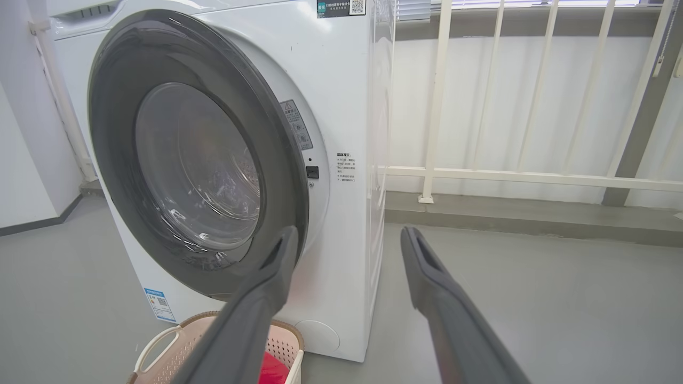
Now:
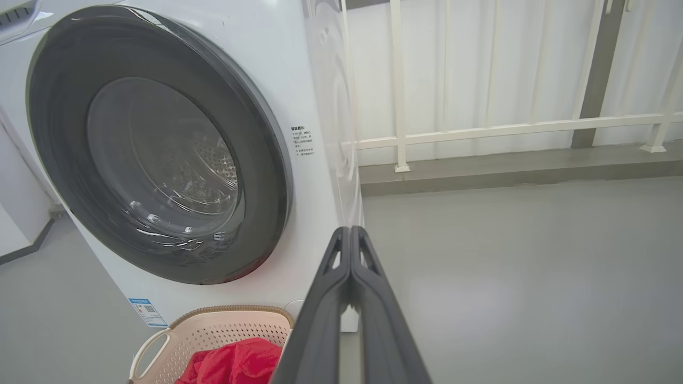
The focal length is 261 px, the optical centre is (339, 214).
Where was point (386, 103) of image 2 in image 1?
[419, 133]
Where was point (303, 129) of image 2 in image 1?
[348, 156]
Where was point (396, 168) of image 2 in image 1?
[419, 198]
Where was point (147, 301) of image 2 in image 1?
[161, 294]
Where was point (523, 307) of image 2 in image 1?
[538, 366]
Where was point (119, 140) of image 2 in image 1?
[168, 138]
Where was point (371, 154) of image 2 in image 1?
[396, 181]
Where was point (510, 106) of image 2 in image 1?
[544, 154]
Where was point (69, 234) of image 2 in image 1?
[95, 212]
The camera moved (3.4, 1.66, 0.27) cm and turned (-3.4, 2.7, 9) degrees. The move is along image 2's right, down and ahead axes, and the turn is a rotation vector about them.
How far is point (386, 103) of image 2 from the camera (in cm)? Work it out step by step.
In image 1: (419, 133)
Lens distortion: small
Without the rotation = (419, 133) rotated by (3.4, -2.7, -9) degrees = (392, 106)
Disparity in x = 392 − 386 = 6 px, too small to triangulate
Depth by eye ≈ 129.7 cm
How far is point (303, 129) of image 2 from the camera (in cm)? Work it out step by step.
In image 1: (348, 156)
Lens distortion: small
Without the rotation = (348, 156) rotated by (3.4, -2.7, -9) degrees = (325, 140)
Disparity in x = 325 − 303 = 22 px
Pixels from centre = 325 − 339 = -14 px
Depth = (focal length × move right − pixels from centre × move ahead) ÷ disparity = (261 × 3.4 − (-14) × 0.27) ÷ 22 = (887.4 − (-3.78)) ÷ 22 = 891.18 ÷ 22 = 40.5 cm
